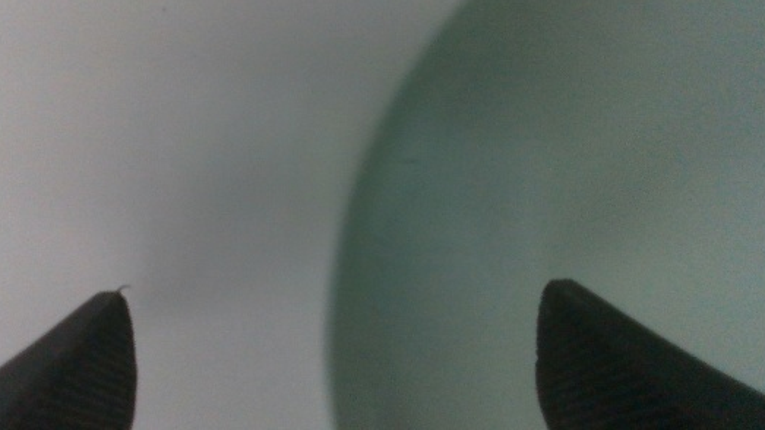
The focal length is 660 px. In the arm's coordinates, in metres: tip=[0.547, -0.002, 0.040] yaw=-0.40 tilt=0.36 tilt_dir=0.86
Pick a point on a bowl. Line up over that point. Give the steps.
Bowl: pixel (578, 154)
Spot straight below the gripper: (320, 290)
Offset right in the picture ~ 0.061 m
Offset up in the picture ~ 0.028 m
Picture right, in the arm's axes = (cos(yaw), sin(yaw)) = (cos(-0.40), sin(-0.40)) = (0.921, -0.389)
Picture up, in the arm's axes = (-sin(yaw), cos(yaw)) = (0.389, 0.921)
Move = offset right * picture right + offset up * picture up = 0.061 * (0.921, -0.389) + 0.028 * (0.389, 0.921) = (0.067, 0.002) m
Target = tip + move = (0.547, -0.002) + (0.067, 0.002) = (0.614, 0.000) m
Length of the move = sqrt(0.067**2 + 0.002**2) = 0.067 m
Lined up to begin with (within 0.02 m)? 0.067 >= 0.02, so no
